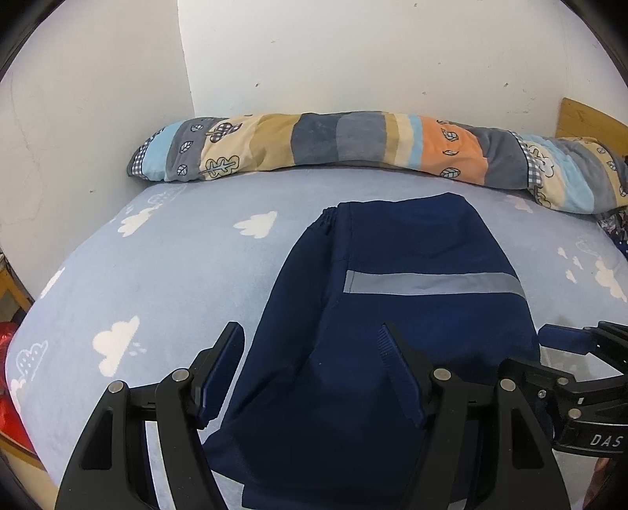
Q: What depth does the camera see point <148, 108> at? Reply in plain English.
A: Looking through the camera, point <148, 108> is about 64.4cm away.
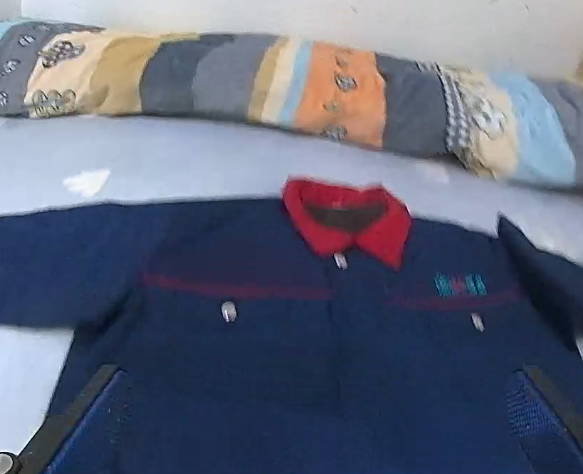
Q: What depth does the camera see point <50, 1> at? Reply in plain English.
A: Looking through the camera, point <50, 1> is about 109.7cm away.
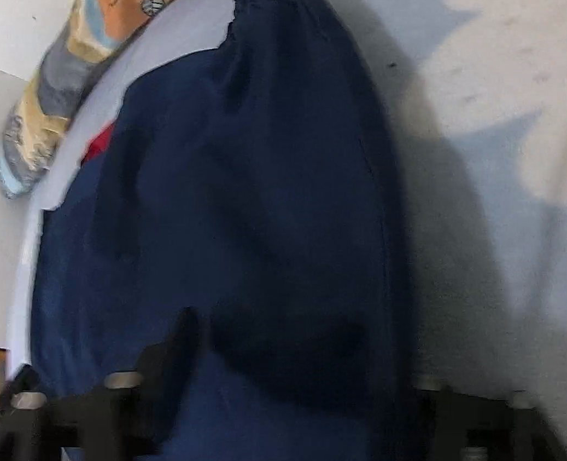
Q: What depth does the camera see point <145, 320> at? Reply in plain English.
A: Looking through the camera, point <145, 320> is about 15.2cm away.
